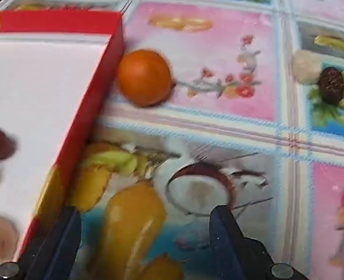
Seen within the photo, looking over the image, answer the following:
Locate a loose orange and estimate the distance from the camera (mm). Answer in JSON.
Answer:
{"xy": [145, 78], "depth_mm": 159}

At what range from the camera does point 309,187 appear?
0.473 feet

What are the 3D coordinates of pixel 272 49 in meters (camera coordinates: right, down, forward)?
(0.077, -0.068, 0.213)

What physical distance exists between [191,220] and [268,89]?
0.101 m

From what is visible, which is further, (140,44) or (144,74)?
(140,44)

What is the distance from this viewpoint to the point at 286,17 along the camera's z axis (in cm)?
24.3

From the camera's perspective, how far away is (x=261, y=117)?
0.173 meters

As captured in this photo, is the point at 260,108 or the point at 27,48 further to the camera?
the point at 27,48

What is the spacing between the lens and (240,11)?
24.8 centimetres

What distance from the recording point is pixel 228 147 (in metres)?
0.160

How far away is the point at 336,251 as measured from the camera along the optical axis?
0.401ft

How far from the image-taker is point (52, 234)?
91 mm

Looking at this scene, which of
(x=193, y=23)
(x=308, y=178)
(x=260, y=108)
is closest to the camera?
(x=308, y=178)

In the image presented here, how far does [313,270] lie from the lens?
0.118m

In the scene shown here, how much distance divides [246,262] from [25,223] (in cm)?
10.3

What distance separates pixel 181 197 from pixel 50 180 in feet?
0.203

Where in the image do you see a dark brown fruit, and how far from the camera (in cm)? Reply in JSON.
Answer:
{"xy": [331, 83], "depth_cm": 17.2}

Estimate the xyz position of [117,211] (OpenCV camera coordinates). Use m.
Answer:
(-0.025, 0.034, 0.139)
